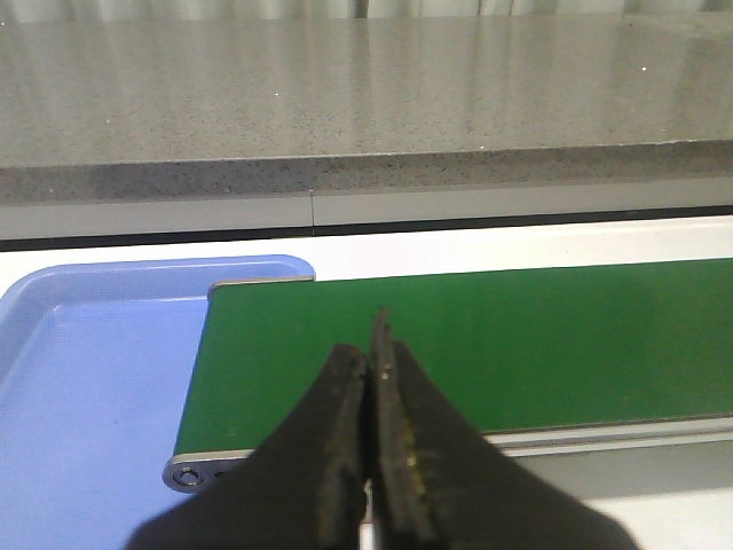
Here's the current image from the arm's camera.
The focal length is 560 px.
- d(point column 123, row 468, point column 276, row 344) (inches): 5.0
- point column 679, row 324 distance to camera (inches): 15.2
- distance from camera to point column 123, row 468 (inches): 14.6
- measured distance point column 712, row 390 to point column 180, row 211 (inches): 19.4
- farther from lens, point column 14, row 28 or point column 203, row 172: point column 14, row 28
